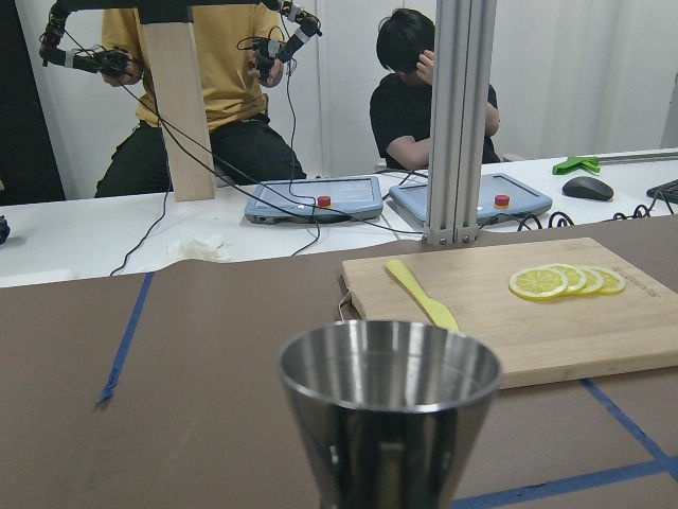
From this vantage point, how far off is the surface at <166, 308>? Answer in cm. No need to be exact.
55 cm
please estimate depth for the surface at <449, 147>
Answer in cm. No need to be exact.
60 cm
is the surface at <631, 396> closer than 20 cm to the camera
nope
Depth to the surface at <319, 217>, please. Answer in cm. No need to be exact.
102 cm
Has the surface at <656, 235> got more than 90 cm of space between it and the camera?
nope
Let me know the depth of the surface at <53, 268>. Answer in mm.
888 mm
